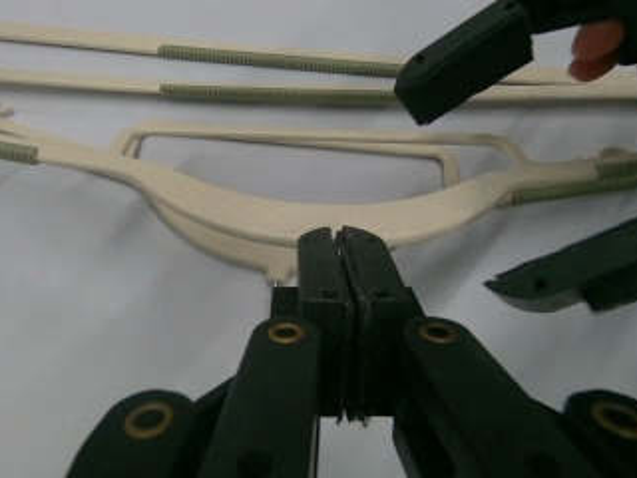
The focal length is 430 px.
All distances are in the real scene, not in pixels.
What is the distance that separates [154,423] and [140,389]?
0.108 metres

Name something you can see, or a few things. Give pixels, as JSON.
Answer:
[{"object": "hangers", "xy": [287, 214]}]

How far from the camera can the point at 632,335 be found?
0.176m

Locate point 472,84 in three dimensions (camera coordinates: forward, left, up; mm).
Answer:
(144, -50, 51)

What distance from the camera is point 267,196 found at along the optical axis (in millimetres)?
192

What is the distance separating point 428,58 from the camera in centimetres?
14.1

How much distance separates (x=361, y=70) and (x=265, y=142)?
68 millimetres

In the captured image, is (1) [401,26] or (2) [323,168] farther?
(1) [401,26]

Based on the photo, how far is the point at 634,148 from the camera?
22.0cm

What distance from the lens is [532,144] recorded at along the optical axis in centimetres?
21.7

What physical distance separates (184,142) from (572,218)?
7.11 inches

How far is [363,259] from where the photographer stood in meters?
0.091

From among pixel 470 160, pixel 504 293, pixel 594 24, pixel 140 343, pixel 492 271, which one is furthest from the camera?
pixel 470 160

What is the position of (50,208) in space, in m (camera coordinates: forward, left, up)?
(0.180, 0.116, 0.013)

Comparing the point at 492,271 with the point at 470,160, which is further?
the point at 470,160

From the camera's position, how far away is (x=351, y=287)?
0.086 m

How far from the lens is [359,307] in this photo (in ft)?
0.263
